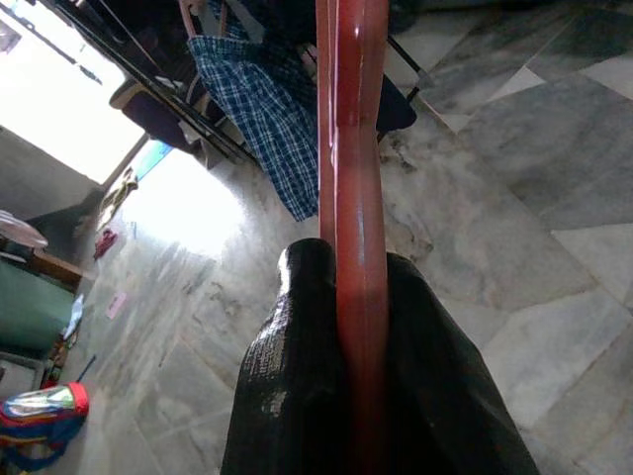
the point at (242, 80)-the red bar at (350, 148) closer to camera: The red bar at (350, 148)
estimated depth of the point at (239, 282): 1.381 m
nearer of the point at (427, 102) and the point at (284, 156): The point at (284, 156)
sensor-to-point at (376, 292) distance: 0.064 m
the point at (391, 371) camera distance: 0.060 m
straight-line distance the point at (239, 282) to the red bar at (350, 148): 1.349 m
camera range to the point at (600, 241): 0.787 m
